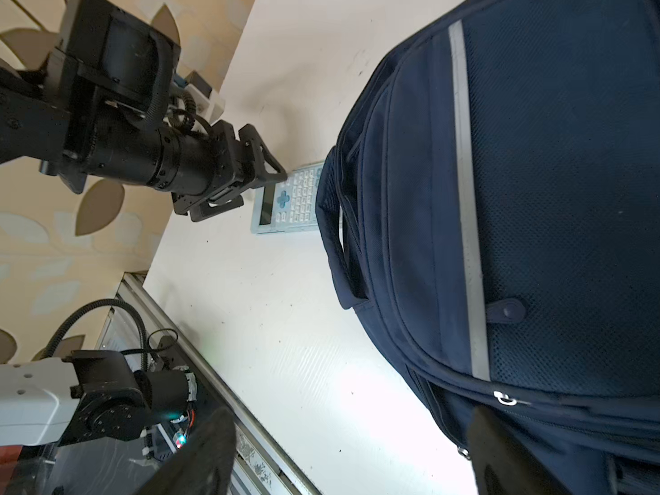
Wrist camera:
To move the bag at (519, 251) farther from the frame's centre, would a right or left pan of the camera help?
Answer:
Left.
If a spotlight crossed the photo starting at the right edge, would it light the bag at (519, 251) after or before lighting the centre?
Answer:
Before.
